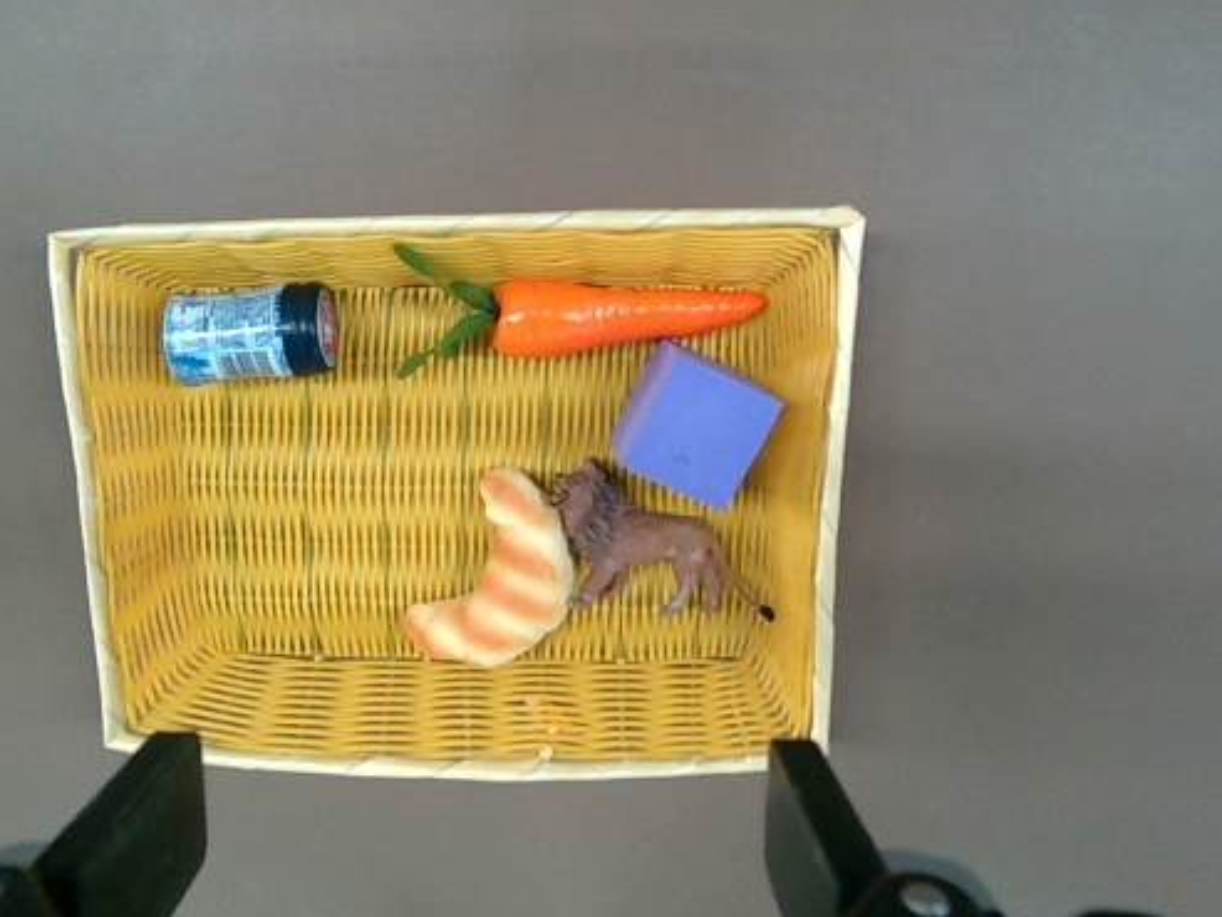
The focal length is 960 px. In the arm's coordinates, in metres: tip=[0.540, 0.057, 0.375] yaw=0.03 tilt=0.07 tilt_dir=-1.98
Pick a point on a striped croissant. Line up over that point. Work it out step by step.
Striped croissant: pixel (516, 605)
Going straight down, the gripper lands at: (553, 396)
Error right in the picture ≈ -0.020 m
Error up in the picture ≈ -0.107 m
Picture right, in the arm's axes = (cos(yaw), sin(yaw)) = (cos(0.03), sin(0.03)) = (1.000, 0.030)
Picture up, in the arm's axes = (-sin(yaw), cos(yaw)) = (-0.030, 1.000)
Move = error right * picture right + error up * picture up = -0.020 * (1.000, 0.030) + (-0.107) * (-0.030, 1.000) = (-0.017, -0.108) m
Target = tip + move = (0.540, 0.057) + (-0.017, -0.108) = (0.523, -0.051) m
Distance to move = sqrt((-0.017)^2 + (-0.108)^2) = 0.109 m
Lined up to begin with (within 0.02 m)? 0.109 >= 0.02, so no
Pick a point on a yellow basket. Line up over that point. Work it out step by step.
Yellow basket: pixel (268, 519)
Going straight down, the gripper lands at: (553, 396)
Error right in the picture ≈ -0.163 m
Error up in the picture ≈ -0.070 m
Picture right, in the arm's axes = (cos(yaw), sin(yaw)) = (cos(0.03), sin(0.03)) = (1.000, 0.030)
Picture up, in the arm's axes = (-sin(yaw), cos(yaw)) = (-0.030, 1.000)
Move = error right * picture right + error up * picture up = -0.163 * (1.000, 0.030) + (-0.070) * (-0.030, 1.000) = (-0.161, -0.075) m
Target = tip + move = (0.540, 0.057) + (-0.161, -0.075) = (0.379, -0.018) m
Distance to move = sqrt((-0.161)^2 + (-0.075)^2) = 0.178 m
Lined up to begin with (within 0.02 m)? 0.178 >= 0.02, so no
